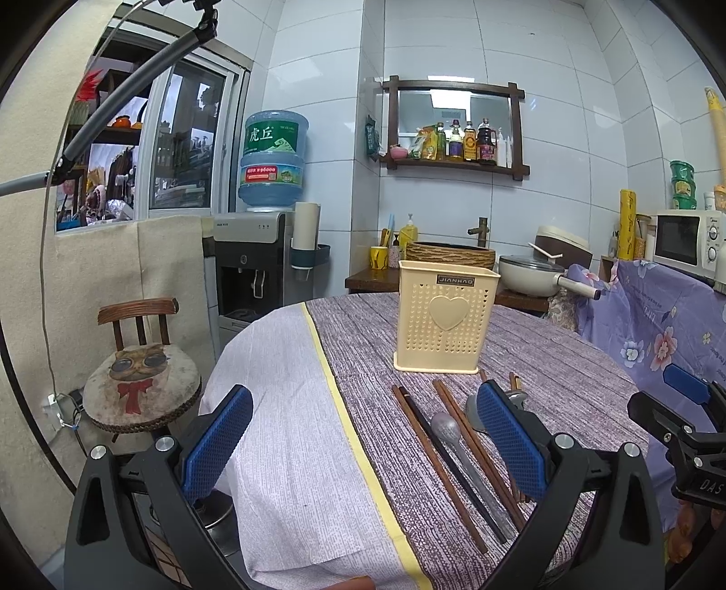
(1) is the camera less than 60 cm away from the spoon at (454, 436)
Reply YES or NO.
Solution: YES
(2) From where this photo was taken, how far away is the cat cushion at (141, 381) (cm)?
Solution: The camera is 44.1 cm from the cat cushion at (141, 381).
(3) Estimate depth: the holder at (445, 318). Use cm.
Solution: 37.4 cm from the camera.
